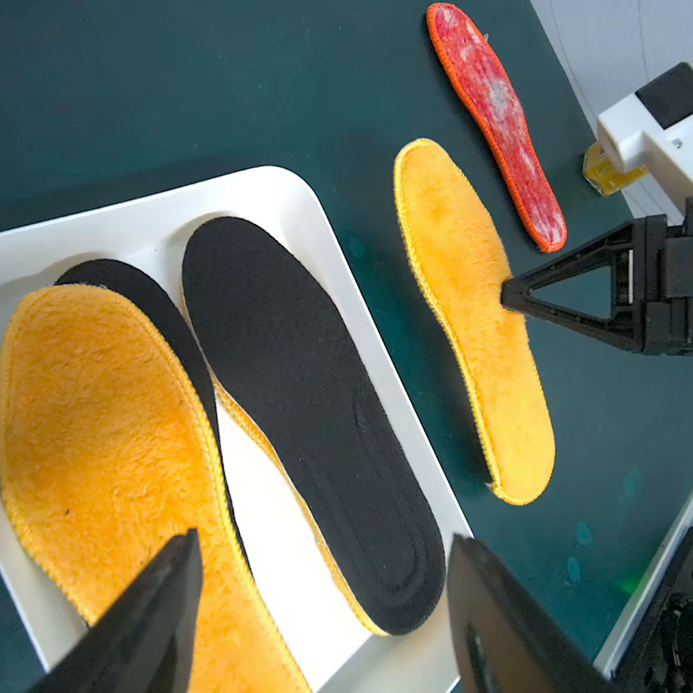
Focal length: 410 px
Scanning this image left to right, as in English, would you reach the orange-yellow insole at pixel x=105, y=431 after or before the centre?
Before
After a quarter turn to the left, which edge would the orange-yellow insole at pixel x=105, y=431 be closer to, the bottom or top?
Bottom
